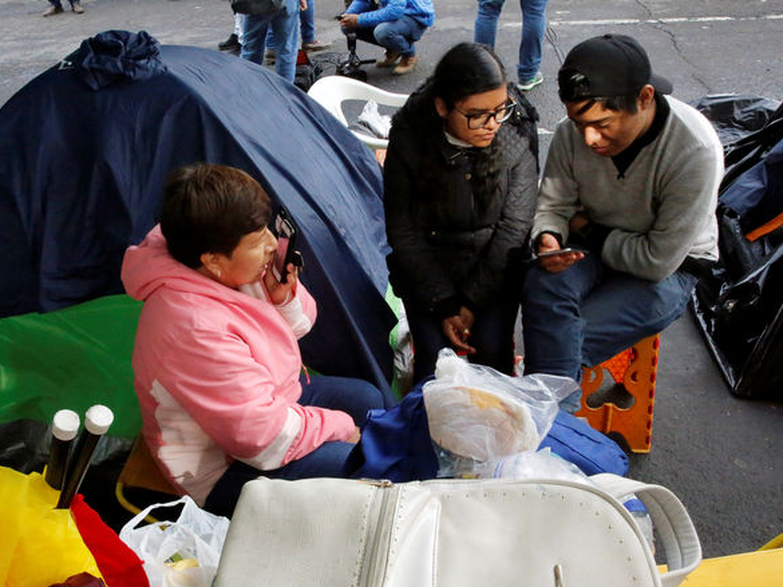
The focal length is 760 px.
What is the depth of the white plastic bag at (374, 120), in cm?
405.5
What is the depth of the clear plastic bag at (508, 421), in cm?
158.8
